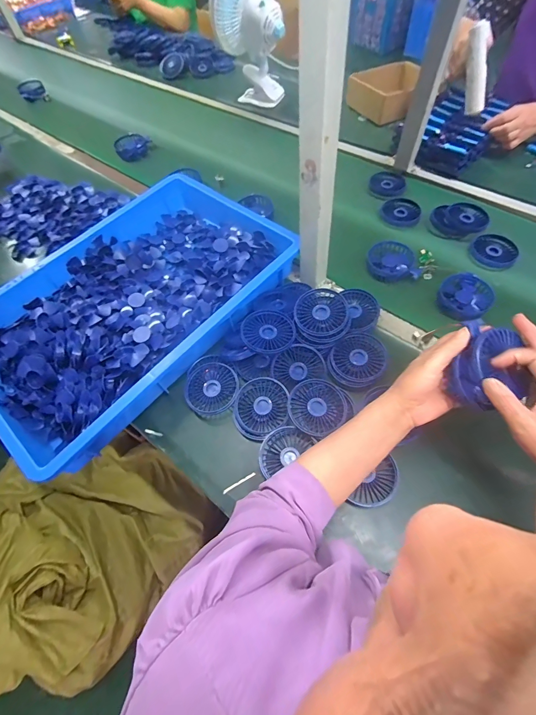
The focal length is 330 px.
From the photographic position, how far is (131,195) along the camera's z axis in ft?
2.593

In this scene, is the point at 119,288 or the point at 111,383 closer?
the point at 111,383

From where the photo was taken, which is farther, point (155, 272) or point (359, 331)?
point (155, 272)

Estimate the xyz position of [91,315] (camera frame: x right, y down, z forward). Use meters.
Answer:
(-0.313, -0.075, 0.584)

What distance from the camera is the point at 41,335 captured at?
55.6 centimetres

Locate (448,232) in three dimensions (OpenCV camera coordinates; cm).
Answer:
(37.8, -26.3, 68.8)

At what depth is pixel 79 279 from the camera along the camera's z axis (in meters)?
0.624

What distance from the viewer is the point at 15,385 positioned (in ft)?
1.697

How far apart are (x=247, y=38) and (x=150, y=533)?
1.383 meters

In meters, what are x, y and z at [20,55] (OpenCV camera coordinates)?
(-1.014, -1.236, 1.346)

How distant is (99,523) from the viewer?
945 mm

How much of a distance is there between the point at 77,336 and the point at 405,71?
120.1 cm

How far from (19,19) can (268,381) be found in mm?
2013

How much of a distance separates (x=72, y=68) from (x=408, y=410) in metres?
1.597

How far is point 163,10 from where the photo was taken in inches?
50.11

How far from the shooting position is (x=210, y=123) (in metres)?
1.094

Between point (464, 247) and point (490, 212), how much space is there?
0.120m

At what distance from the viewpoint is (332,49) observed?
0.344m

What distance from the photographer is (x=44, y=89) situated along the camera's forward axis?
1.134 m

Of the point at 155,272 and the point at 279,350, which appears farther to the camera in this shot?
the point at 155,272

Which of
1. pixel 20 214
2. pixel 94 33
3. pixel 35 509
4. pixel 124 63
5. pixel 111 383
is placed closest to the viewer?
pixel 111 383

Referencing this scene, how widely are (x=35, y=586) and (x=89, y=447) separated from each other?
25.31 inches

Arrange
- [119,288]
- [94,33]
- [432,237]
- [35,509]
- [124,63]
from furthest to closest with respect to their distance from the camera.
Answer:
[94,33]
[124,63]
[35,509]
[432,237]
[119,288]
